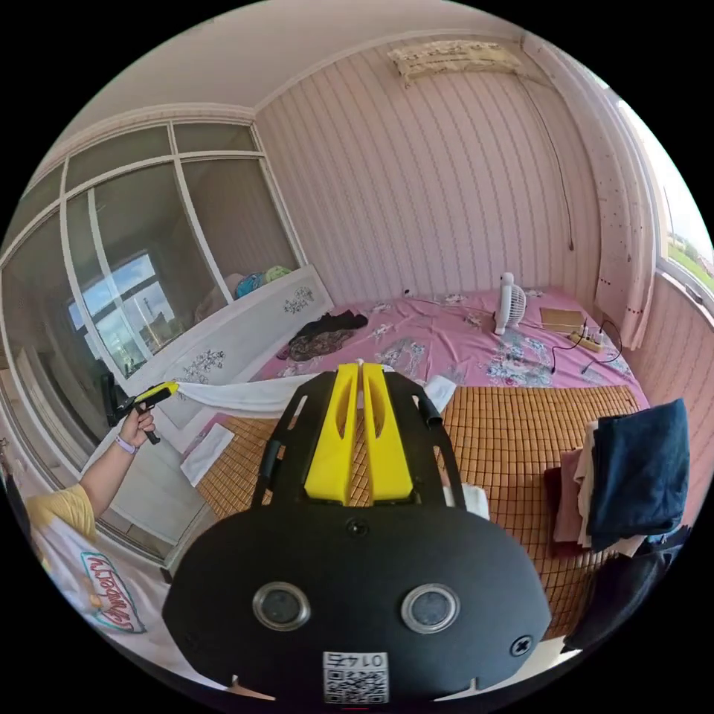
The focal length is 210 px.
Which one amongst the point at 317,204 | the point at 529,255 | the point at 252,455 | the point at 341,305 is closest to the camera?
the point at 252,455

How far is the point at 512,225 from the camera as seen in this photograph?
1.19m

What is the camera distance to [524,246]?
123.7 cm

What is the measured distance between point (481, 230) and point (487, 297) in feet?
1.91

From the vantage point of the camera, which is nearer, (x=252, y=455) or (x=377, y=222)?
(x=252, y=455)

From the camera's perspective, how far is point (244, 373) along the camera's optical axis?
4.712ft

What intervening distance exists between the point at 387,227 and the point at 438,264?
0.57 meters

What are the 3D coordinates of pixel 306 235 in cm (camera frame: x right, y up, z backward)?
(-55.2, 134.1, -192.7)

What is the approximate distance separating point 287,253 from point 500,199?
2.10 m

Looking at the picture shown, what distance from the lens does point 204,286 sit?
132.5 centimetres

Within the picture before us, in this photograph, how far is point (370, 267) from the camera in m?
1.93

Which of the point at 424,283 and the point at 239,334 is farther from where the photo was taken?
the point at 424,283

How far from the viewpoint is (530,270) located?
1323mm

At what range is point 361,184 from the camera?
145.8 cm

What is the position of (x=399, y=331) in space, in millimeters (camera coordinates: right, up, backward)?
(288, 219, -1439)

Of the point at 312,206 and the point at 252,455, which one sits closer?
the point at 252,455

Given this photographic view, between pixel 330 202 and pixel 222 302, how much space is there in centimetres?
134.5

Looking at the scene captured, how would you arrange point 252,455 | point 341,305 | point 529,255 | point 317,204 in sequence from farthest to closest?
point 341,305
point 317,204
point 529,255
point 252,455

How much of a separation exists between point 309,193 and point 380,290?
123.8 cm

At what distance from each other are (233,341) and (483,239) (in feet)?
7.10

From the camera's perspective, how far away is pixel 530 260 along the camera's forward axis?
1.28 metres

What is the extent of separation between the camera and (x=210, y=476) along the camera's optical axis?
800 mm

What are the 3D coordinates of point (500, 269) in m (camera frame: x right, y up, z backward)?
(1.243, 0.806, -1.454)
